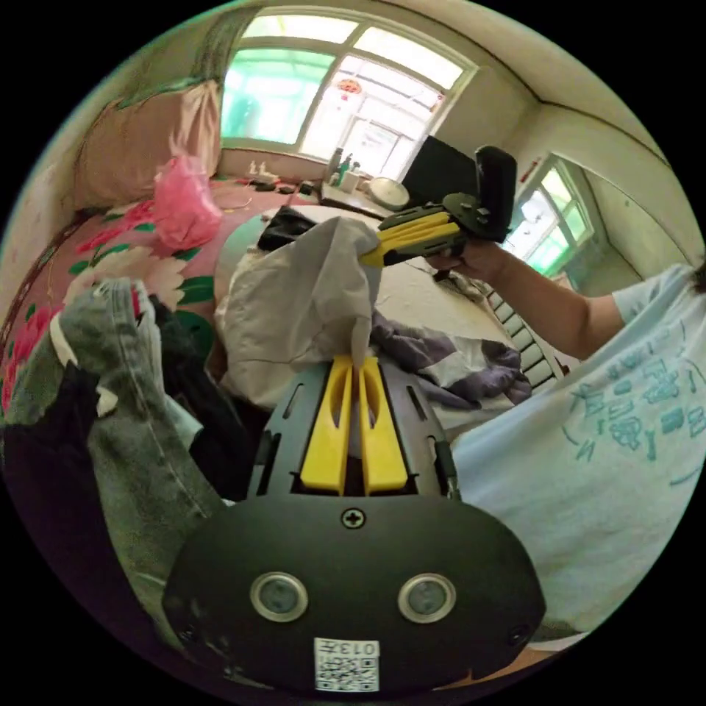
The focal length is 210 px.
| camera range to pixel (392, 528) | 4.3 centimeters |
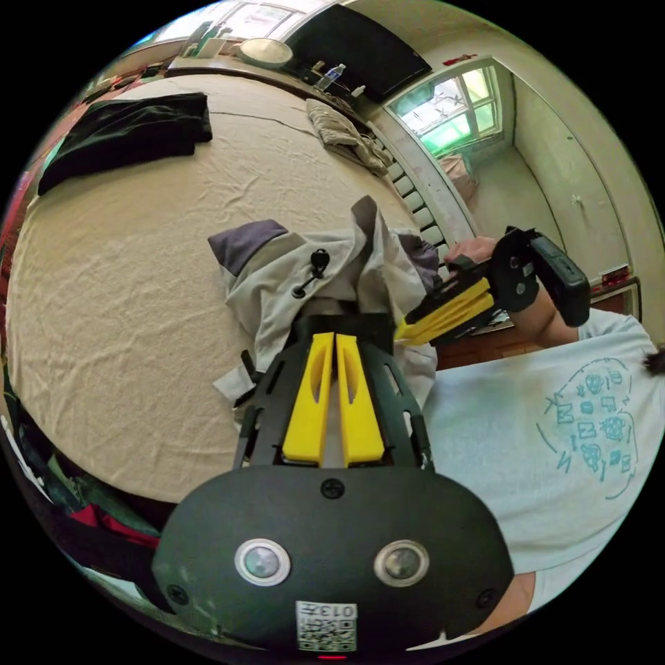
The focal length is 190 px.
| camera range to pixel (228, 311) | 20.8 centimeters |
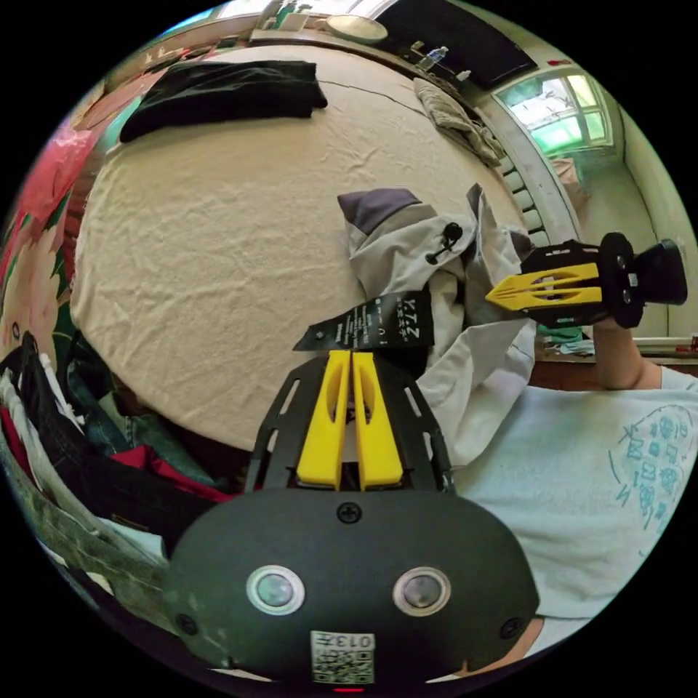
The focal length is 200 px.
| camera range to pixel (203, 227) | 15.8 centimeters |
